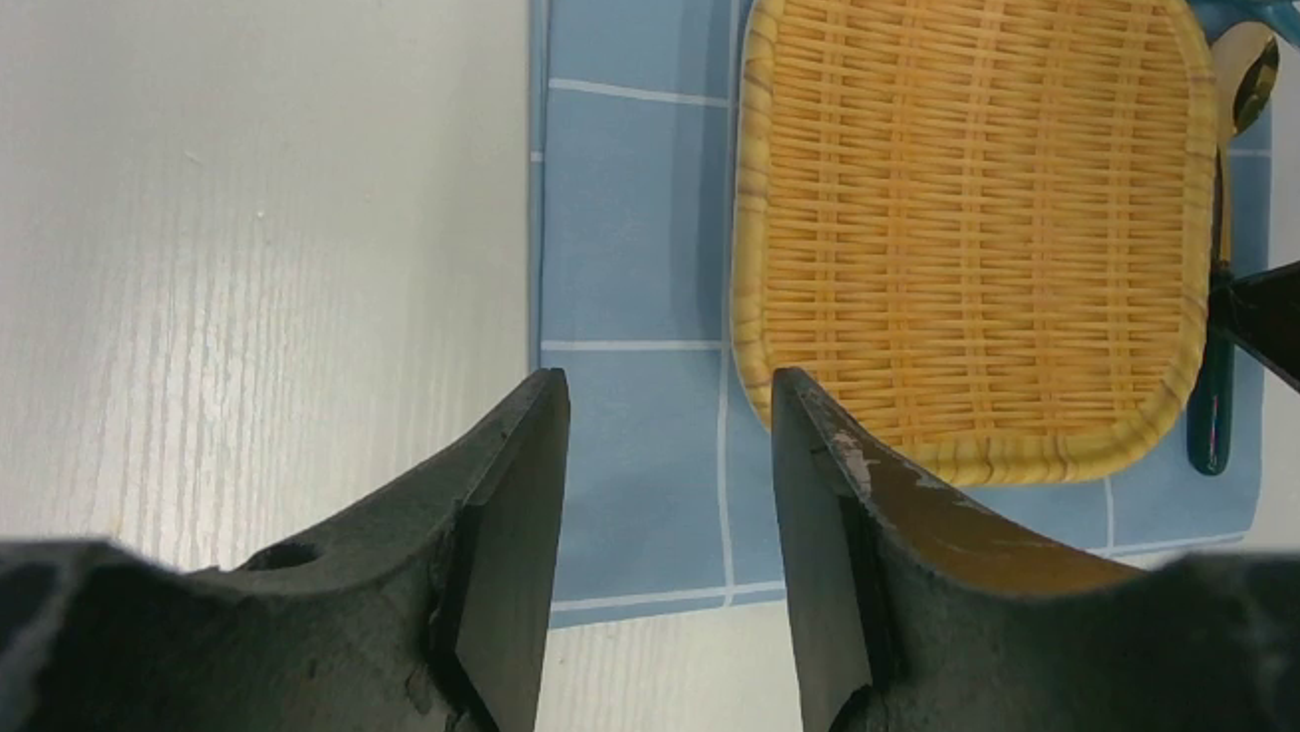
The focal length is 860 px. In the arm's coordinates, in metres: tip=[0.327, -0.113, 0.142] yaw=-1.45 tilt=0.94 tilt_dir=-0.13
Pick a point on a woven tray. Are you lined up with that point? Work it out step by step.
Woven tray: pixel (978, 158)
Spot straight below the gripper: (542, 347)
Error right in the picture ~ 0.161 m
Error up in the picture ~ 0.066 m
Picture right, in the arm's axes = (cos(yaw), sin(yaw)) = (cos(-1.45), sin(-1.45)) = (0.121, -0.993)
Picture up, in the arm's axes = (-sin(yaw), cos(yaw)) = (0.993, 0.121)
Move = error right * picture right + error up * picture up = 0.161 * (0.121, -0.993) + 0.066 * (0.993, 0.121) = (0.085, -0.152) m
Target = tip + move = (0.327, -0.113) + (0.085, -0.152) = (0.412, -0.265) m
Length of the move = sqrt(0.085**2 + (-0.152)**2) = 0.174 m
Lined up (within 0.02 m)? 0.174 >= 0.02, so no
